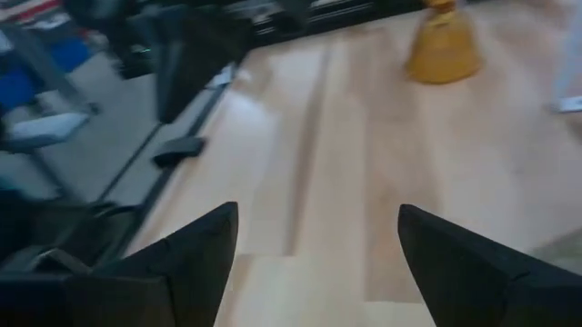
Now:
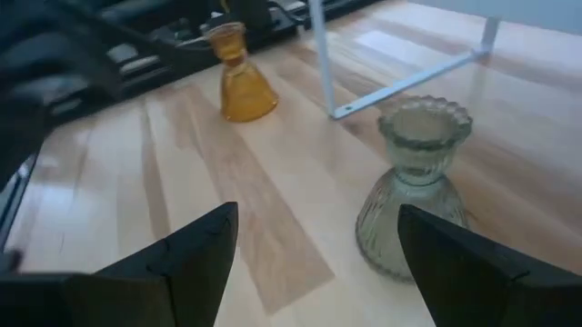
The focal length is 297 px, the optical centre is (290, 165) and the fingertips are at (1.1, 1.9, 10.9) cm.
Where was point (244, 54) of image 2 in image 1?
[457, 1]
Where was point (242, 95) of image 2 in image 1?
[436, 51]
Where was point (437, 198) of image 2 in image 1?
out of view
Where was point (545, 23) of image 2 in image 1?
out of view
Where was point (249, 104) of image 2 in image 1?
[441, 64]
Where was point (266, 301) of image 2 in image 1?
[369, 286]
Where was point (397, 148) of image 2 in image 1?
out of view
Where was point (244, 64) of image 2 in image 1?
[453, 12]
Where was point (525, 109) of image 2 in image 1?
out of view
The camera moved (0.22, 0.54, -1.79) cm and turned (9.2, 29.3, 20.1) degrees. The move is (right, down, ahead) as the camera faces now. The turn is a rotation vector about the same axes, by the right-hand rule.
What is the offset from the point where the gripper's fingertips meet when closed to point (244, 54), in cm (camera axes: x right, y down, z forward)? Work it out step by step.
Match in image 1: (457, 1)
Lens distortion: small
With the camera's turn undone = (457, 1) rotated by (-9.2, -29.3, -20.1) degrees = (241, 55)
Shift in x = 241 − 244 = -3 px, too small to triangulate
Estimated depth ≈ 31.6 cm
Right of the camera = (x − centre x) × depth ÷ focal length = (244 − 290) × 31.6 ÷ 297 = -4.9 cm
Down from the camera = (y − centre y) × depth ÷ focal length = (54 − 165) × 31.6 ÷ 297 = -11.8 cm
From the fingertips = (right, down, depth) − fingertips = (-4.9, -11.8, 31.6) − (1.1, 1.9, 10.9) = (-6.0, -13.7, 20.7) cm
Between the fingers? no
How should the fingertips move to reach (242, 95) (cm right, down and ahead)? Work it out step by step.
Match in image 1: (436, 51)
Lens distortion: small
With the camera's turn undone = (436, 51) rotated by (-9.2, -29.3, -20.1) degrees = (240, 97)
Shift in x = 240 − 242 = -2 px, too small to triangulate
Estimated depth ≈ 32.3 cm
Right of the camera = (x − centre x) × depth ÷ focal length = (242 − 290) × 32.3 ÷ 297 = -5.2 cm
Down from the camera = (y − centre y) × depth ÷ focal length = (95 − 165) × 32.3 ÷ 297 = -7.6 cm
From the fingertips = (right, down, depth) − fingertips = (-5.2, -7.6, 32.3) − (1.1, 1.9, 10.9) = (-6.3, -9.5, 21.4) cm
Between the fingers? no
